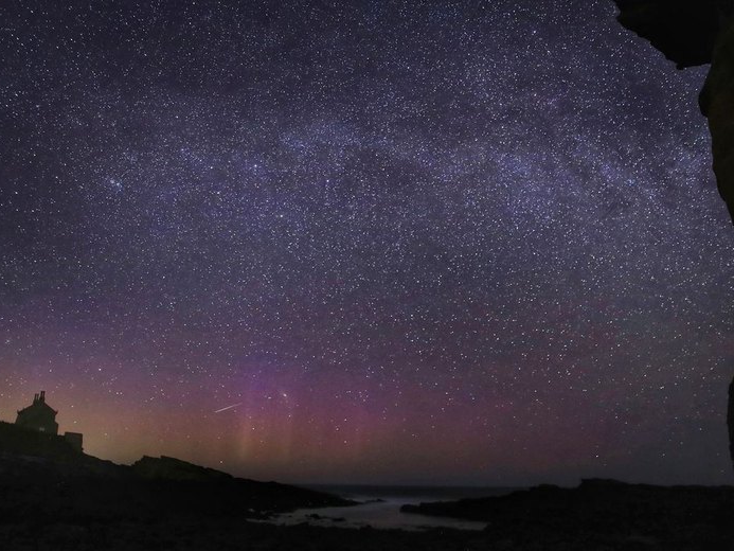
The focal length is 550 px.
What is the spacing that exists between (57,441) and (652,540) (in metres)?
44.3

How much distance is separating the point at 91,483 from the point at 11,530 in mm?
16355

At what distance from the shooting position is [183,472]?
4898 cm

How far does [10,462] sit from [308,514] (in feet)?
72.7

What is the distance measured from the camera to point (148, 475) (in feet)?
152

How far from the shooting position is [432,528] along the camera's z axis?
33.0 meters

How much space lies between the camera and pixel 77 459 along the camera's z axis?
41.2m

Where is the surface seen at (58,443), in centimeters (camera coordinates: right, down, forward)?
(-2520, 1371, 4492)

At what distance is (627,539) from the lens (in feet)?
67.7

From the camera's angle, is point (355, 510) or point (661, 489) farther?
point (355, 510)

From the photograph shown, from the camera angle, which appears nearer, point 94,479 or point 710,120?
point 710,120

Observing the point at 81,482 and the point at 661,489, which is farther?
the point at 661,489

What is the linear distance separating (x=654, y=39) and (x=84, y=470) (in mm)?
40560

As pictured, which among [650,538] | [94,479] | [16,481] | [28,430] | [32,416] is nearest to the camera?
[650,538]

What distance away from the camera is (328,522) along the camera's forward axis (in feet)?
121

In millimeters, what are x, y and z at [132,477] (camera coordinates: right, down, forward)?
(-17825, 15347, 41849)

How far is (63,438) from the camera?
48725 mm

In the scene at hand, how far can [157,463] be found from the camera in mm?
49471

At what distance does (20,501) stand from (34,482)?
638 cm

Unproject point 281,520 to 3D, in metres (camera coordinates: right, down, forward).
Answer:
(-5.62, 16.02, 35.98)

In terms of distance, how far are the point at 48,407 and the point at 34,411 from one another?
1.77m

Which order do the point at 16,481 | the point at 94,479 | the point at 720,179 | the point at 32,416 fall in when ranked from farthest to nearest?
the point at 32,416 > the point at 94,479 > the point at 16,481 > the point at 720,179

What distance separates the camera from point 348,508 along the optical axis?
70495 mm
